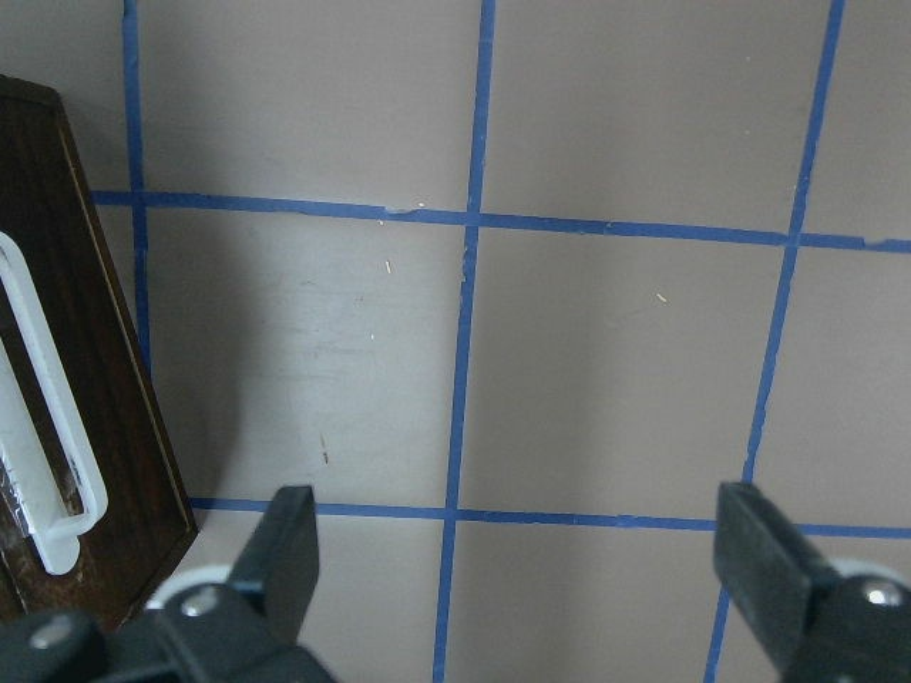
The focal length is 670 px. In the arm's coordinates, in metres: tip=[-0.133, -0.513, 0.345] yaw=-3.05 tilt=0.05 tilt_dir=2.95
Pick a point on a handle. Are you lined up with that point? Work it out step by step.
Handle: pixel (54, 530)
Where the gripper would land: (469, 291)
Error right in the picture ≈ -0.225 m
Error up in the picture ≈ -0.098 m
Picture right, in the arm's axes = (cos(yaw), sin(yaw)) = (cos(-3.05), sin(-3.05)) = (-0.996, -0.091)
Picture up, in the arm's axes = (-sin(yaw), cos(yaw)) = (0.091, -0.996)
Move = error right × picture right + error up × picture up = -0.225 × (-0.996, -0.091) + (-0.098) × (0.091, -0.996) = (0.215, 0.118) m
Goal = tip + move = (-0.133, -0.513) + (0.215, 0.118) = (0.082, -0.395) m
Length of the move = √(0.215² + 0.118²) = 0.245 m
Lined up (within 0.02 m)? 0.245 ≥ 0.02, so no
